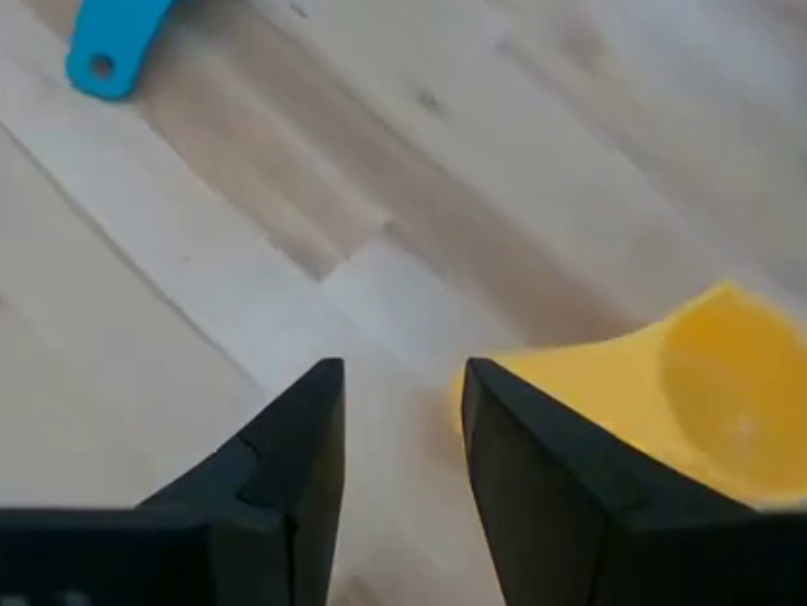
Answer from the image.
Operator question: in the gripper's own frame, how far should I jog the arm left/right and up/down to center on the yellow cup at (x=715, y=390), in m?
right by 0.126, down by 0.063
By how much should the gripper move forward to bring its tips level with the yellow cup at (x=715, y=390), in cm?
10.5
